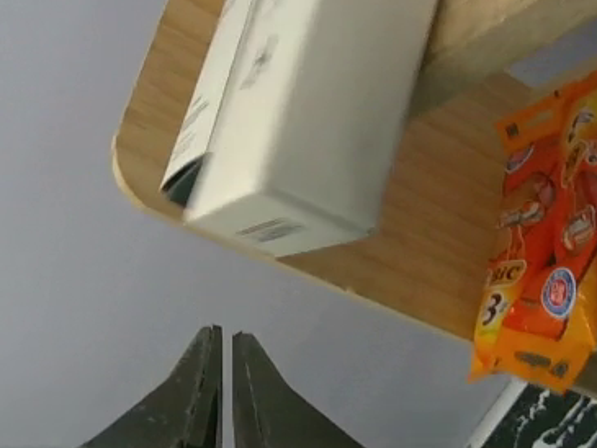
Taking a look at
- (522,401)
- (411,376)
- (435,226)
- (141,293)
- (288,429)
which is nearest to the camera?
(288,429)

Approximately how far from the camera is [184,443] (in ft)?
0.256

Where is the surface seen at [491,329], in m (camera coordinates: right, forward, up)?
(0.111, 0.384, -0.062)

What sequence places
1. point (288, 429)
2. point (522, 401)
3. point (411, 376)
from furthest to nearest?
point (411, 376) > point (522, 401) > point (288, 429)

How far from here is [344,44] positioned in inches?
6.43

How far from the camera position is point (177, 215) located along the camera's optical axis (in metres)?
0.343

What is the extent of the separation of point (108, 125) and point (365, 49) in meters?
0.420

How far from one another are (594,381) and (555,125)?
18.8cm

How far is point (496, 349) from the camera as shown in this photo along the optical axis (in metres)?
0.370

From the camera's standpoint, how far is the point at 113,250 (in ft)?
1.916

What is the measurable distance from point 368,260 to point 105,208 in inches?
10.94

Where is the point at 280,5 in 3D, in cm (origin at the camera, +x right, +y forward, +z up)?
(-0.6, 18.9, 6.3)

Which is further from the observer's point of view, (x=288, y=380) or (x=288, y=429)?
(x=288, y=380)

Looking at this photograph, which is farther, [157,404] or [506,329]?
[506,329]

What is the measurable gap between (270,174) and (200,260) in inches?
18.36

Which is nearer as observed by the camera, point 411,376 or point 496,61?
point 496,61

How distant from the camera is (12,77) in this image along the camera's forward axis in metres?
0.510

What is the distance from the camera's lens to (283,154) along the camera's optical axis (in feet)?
0.503

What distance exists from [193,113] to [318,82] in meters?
0.100

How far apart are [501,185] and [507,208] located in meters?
0.045

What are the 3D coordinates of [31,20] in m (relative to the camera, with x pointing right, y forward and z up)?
(-0.213, 0.499, 0.163)

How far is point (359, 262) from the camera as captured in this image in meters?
0.393

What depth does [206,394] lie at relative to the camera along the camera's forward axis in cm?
9.7
